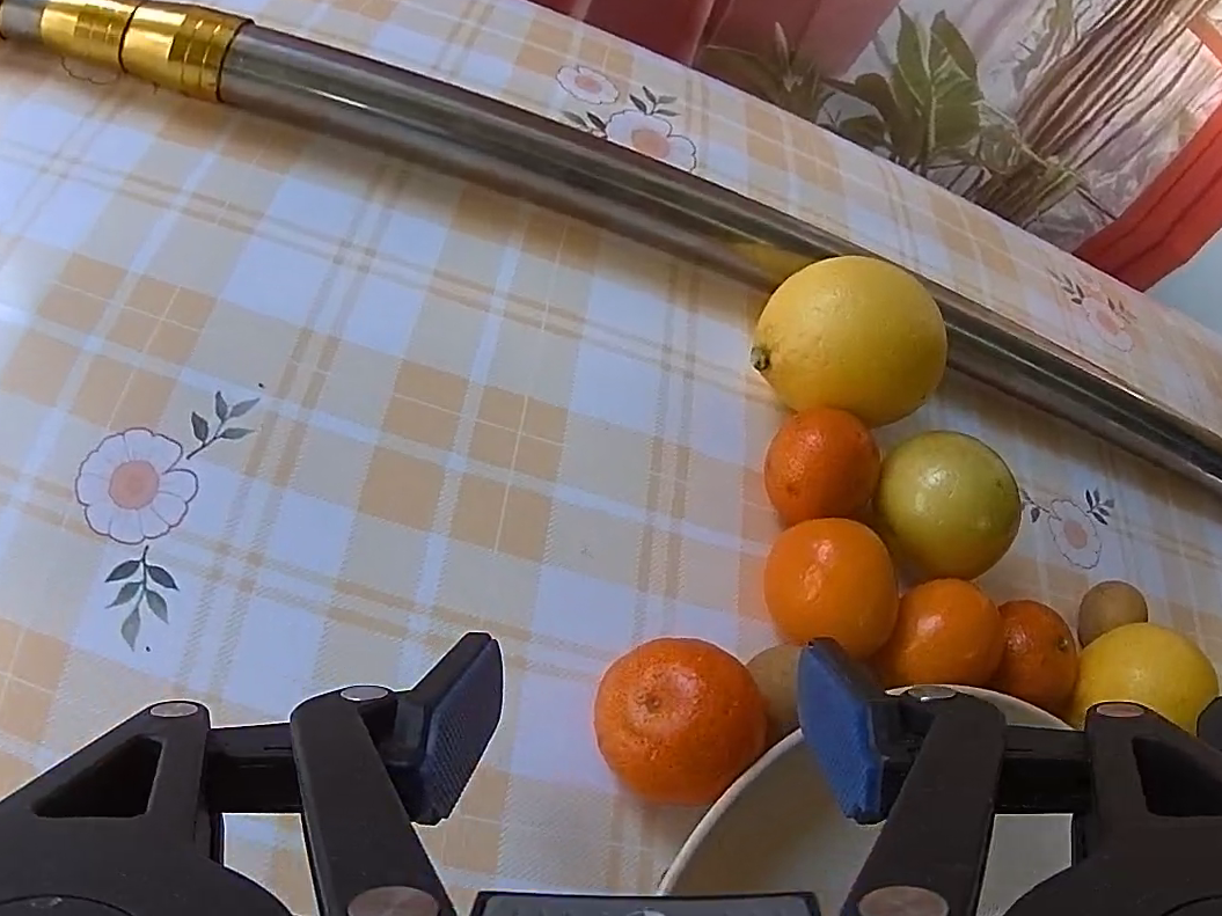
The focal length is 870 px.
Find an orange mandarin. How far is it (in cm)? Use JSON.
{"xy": [679, 717], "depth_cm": 17.9}
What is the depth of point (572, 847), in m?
0.183
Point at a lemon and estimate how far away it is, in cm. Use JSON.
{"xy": [848, 337], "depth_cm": 24.5}
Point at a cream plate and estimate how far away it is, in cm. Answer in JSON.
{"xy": [732, 823], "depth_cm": 17.4}
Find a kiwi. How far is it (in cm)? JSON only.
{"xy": [773, 686], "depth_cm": 20.3}
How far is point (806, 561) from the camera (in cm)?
21.9
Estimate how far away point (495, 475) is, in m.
0.226
